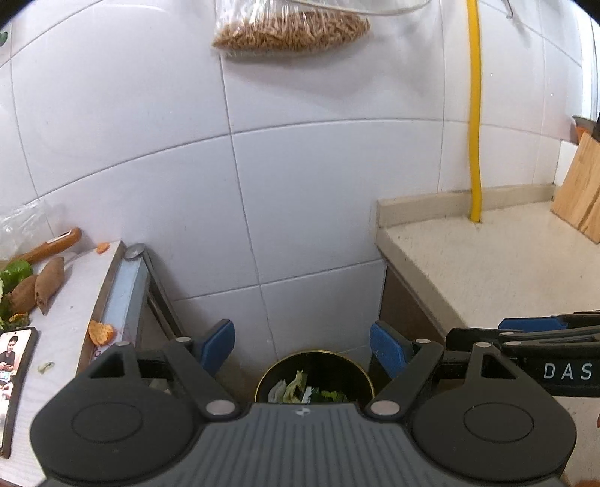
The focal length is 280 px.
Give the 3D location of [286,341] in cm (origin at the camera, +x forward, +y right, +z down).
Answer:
(57.1, -3.2, 17.0)

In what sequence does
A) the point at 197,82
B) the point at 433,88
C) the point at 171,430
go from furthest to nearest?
the point at 433,88, the point at 197,82, the point at 171,430

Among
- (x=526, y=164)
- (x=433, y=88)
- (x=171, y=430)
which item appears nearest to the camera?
(x=171, y=430)

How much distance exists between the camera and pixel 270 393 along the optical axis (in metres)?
0.550

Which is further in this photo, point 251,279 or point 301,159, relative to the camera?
point 251,279

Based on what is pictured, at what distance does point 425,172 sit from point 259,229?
287 mm

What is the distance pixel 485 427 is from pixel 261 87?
37.5 centimetres

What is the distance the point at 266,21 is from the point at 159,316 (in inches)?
17.86

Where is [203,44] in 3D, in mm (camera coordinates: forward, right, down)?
(253, -120, -263)

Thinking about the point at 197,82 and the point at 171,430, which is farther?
the point at 197,82

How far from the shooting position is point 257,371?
2.003ft

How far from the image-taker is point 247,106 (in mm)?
314

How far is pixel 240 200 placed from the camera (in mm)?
386

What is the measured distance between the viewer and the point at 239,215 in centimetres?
39.7

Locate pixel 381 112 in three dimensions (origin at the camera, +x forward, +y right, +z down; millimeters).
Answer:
(353, 114, -212)

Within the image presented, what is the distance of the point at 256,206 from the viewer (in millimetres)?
396

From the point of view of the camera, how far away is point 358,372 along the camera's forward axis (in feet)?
1.790

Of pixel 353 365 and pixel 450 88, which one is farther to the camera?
pixel 353 365

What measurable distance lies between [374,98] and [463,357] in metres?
0.369

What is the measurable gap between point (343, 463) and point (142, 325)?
1.067 ft

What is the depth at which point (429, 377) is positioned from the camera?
0.072m

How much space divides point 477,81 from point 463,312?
377mm

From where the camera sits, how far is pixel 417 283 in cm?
36.5
